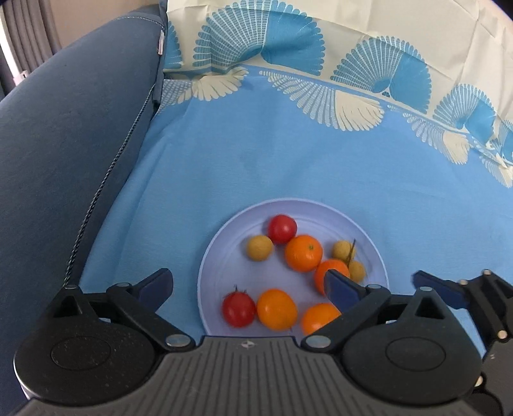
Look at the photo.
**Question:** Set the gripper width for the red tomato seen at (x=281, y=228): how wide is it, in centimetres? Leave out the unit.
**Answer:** 3.1

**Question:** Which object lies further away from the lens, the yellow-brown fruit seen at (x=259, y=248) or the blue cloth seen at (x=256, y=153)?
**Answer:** blue cloth

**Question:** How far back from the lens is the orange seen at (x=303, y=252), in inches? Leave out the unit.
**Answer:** 8.8

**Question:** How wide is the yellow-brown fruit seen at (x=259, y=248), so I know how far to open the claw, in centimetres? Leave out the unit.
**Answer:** 2.8

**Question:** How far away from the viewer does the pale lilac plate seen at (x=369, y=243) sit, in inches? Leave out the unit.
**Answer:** 9.5

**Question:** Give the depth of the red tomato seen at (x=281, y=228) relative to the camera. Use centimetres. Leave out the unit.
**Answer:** 24.0

